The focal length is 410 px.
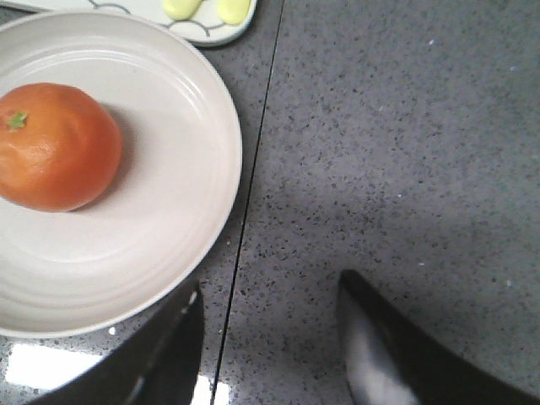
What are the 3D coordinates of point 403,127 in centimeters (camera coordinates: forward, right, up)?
(28.3, 9.2, 4.4)

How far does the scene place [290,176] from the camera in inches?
10.59

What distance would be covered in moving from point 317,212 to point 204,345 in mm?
104

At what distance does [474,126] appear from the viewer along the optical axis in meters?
0.285

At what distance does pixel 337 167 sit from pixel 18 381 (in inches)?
8.77

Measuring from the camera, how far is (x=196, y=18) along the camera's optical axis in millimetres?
294

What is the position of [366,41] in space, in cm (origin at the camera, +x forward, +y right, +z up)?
(30.1, 7.2, 10.9)

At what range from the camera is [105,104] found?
27.4cm

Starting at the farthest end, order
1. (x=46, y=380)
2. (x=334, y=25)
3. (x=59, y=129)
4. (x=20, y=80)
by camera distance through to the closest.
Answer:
(x=334, y=25)
(x=20, y=80)
(x=46, y=380)
(x=59, y=129)

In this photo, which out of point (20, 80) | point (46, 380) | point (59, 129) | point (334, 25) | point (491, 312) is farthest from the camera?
point (334, 25)

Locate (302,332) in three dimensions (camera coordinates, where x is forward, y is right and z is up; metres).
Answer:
(0.243, 0.020, -0.082)

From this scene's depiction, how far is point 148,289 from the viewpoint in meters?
0.226

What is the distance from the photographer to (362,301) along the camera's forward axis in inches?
3.74

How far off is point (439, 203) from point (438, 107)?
69mm

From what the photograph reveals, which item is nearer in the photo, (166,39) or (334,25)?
(166,39)

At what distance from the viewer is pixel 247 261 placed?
253 mm

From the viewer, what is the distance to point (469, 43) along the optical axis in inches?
12.01

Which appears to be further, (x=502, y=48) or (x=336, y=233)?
(x=502, y=48)

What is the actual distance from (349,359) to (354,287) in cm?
1.8

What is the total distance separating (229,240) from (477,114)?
190 millimetres

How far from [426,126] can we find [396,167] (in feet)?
0.122

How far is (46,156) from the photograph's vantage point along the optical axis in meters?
0.205

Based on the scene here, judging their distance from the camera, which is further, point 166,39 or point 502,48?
point 502,48
